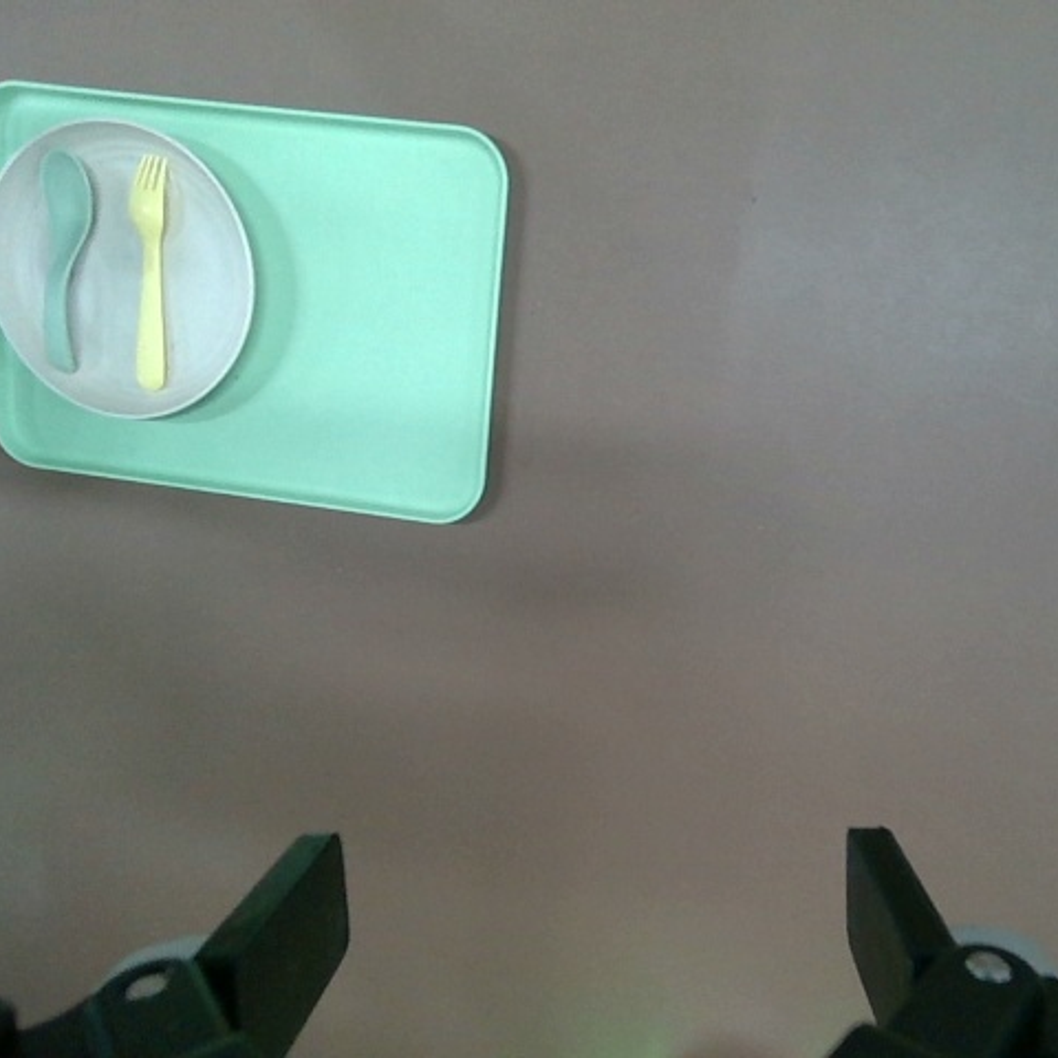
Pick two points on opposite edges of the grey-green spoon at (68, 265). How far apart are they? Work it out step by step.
Physical size ≈ 14.6 cm
Opposite edges: (65, 152), (71, 370)
Apparent size = √((71 - 65)² + (370 - 152)²) = 218 px
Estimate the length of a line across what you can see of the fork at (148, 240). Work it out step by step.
Physical size ≈ 15.9 cm
Opposite edges: (148, 155), (148, 389)
Apparent size = 389 - 155 = 234 px
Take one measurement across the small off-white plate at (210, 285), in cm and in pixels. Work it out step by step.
Physical size ≈ 19.9 cm
Opposite edges: (116, 122), (116, 415)
Apparent size = 415 - 122 = 293 px
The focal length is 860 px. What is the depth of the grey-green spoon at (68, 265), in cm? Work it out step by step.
Distance = focal length × physical size / apparent size = 860 × 14.6 / 218 = 57.6 cm
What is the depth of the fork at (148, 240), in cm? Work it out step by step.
Distance = focal length × physical size / apparent size = 860 × 15.9 / 234 = 58.4 cm
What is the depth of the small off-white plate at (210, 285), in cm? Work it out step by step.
Distance = focal length × physical size / apparent size = 860 × 19.9 / 293 = 58.4 cm
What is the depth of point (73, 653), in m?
0.677
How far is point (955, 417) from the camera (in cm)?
56.0
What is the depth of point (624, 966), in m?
0.679
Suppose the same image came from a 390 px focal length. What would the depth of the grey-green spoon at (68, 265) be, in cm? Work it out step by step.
Distance = focal length × physical size / apparent size = 390 × 14.6 / 218 = 26.1 cm
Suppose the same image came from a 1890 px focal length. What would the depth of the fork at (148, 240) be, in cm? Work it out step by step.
Distance = focal length × physical size / apparent size = 1890 × 15.9 / 234 = 128.4 cm
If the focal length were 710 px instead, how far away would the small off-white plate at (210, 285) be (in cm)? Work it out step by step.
Distance = focal length × physical size / apparent size = 710 × 19.9 / 293 = 48.2 cm
